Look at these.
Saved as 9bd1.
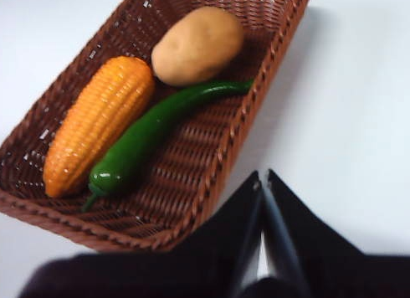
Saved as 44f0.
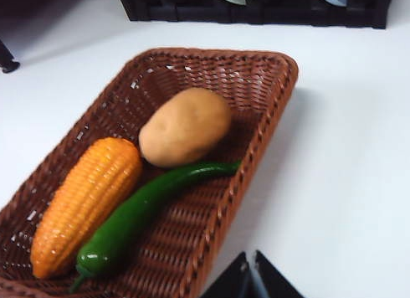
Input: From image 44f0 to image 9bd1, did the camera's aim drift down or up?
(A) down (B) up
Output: A
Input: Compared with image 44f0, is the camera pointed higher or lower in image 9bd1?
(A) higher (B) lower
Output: B
